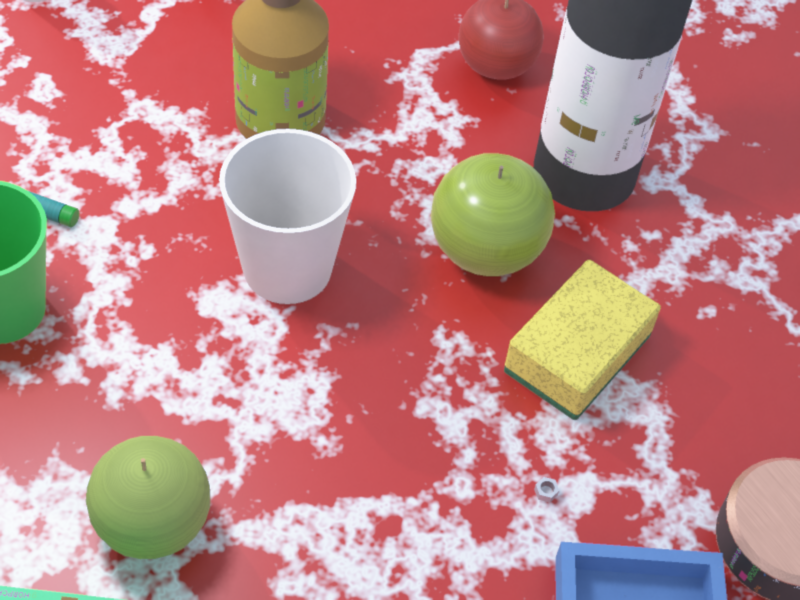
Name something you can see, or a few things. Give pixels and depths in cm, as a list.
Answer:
- sponge (581, 339): 91.0 cm
- cup (287, 198): 96.1 cm

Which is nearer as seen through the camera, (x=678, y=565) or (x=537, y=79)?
(x=678, y=565)

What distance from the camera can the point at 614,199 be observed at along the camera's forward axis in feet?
3.331

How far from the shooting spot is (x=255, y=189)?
3.096 feet

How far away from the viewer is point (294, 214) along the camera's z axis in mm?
971

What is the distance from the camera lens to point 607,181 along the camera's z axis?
99.4 centimetres

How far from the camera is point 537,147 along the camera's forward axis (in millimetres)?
1024

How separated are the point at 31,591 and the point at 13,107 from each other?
41.7cm

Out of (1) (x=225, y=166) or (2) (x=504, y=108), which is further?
(2) (x=504, y=108)

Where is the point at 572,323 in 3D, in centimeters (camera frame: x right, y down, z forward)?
(11.1, 1.5, 91.7)

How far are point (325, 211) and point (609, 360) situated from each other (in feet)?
0.699

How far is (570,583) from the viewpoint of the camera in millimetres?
825

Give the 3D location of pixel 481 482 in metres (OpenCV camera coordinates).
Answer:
(0.050, 0.113, 0.885)

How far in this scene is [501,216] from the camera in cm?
92.2

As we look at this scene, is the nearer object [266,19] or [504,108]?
[266,19]

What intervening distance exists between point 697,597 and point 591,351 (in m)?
0.165

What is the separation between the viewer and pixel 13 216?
906mm

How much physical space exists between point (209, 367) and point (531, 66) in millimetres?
348
